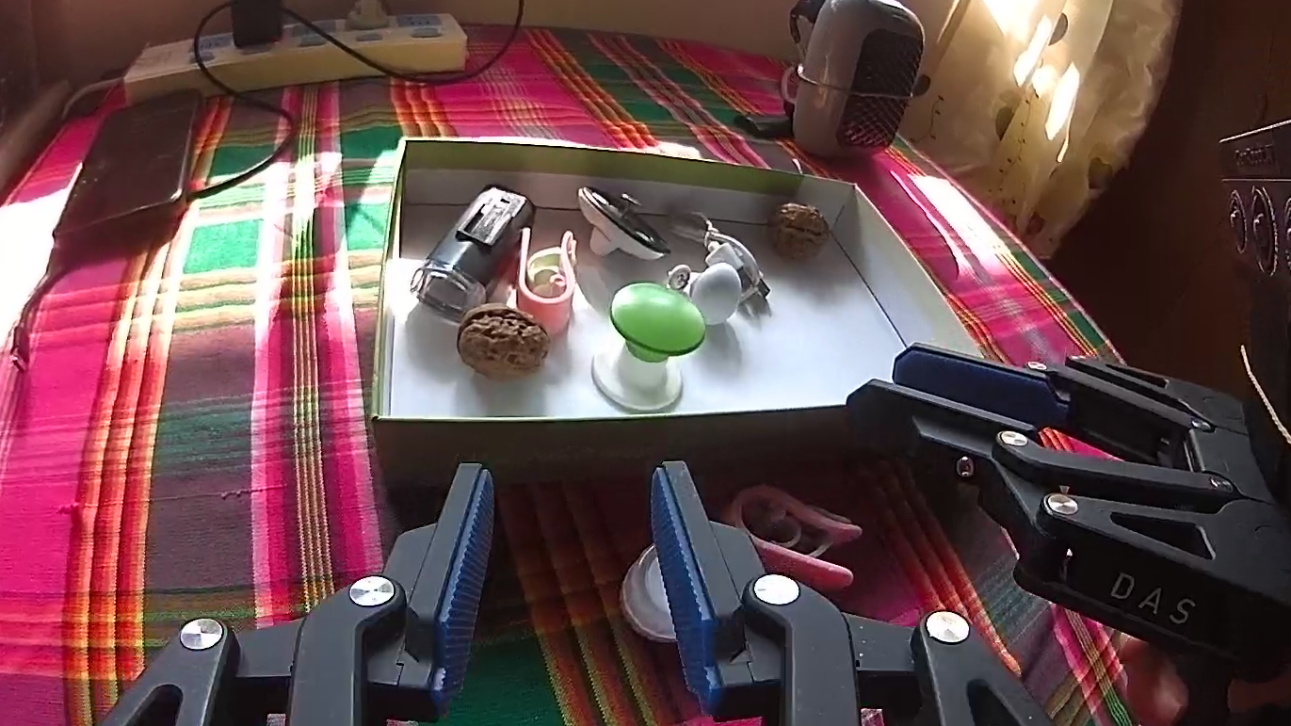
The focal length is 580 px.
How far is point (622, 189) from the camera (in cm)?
27.3
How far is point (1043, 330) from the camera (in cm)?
30.7
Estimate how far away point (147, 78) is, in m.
0.293
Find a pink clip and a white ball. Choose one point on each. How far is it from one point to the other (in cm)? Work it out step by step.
Pink clip: pixel (546, 276), depth ≈ 22.5 cm
White ball: pixel (718, 284), depth ≈ 22.5 cm
Offset across the image ≈ 6.8 cm
Depth offset = 22.5 − 22.5 = 0.0 cm
Straight-line distance = √(offset across the image² + depth offset²) = √(6.8² + 0.0²) = 6.8 cm
